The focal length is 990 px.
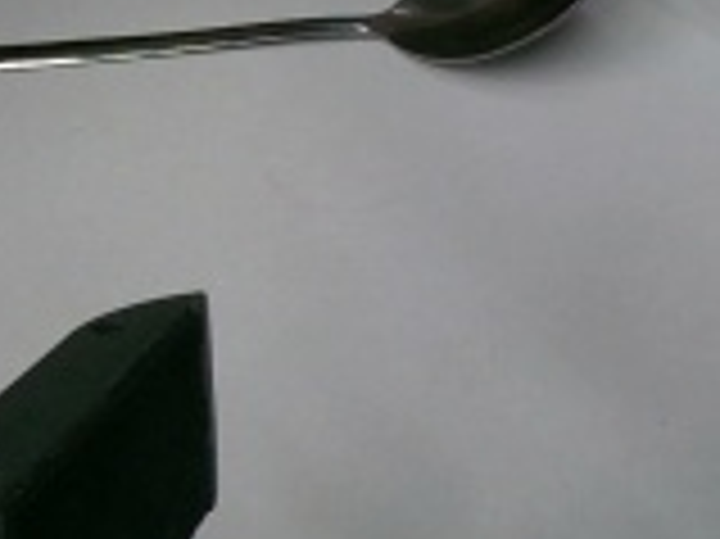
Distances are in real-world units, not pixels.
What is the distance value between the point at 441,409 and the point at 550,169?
5.2cm

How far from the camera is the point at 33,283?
18.4 centimetres

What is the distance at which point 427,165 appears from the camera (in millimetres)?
183

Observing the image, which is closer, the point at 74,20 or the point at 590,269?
the point at 590,269

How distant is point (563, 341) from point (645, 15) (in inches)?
3.22

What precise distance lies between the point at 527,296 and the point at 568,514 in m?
0.039

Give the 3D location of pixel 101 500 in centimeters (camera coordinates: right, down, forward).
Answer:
(-1.8, 1.6, 7.2)

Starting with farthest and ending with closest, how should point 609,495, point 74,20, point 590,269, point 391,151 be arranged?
point 74,20
point 391,151
point 590,269
point 609,495

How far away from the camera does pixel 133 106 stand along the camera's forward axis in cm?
20.9

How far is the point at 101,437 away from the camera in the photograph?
2.83 inches

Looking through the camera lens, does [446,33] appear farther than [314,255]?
Yes

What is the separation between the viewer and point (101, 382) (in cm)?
7.5

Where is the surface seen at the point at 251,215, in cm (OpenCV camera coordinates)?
(-1.9, -1.0, 18.4)

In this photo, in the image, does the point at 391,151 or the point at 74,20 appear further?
the point at 74,20

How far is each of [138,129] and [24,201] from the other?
2.6 cm

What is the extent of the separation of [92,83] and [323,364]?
0.092 m

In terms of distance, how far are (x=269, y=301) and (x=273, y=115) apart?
4.6 centimetres

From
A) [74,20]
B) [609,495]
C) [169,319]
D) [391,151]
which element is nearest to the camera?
[169,319]

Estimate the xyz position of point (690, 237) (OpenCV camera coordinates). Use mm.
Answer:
(56, -5, 161)

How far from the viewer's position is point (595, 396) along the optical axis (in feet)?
0.481

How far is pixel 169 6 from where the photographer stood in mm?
228

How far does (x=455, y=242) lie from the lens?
0.559ft

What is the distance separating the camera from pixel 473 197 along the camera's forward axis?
6.92 inches
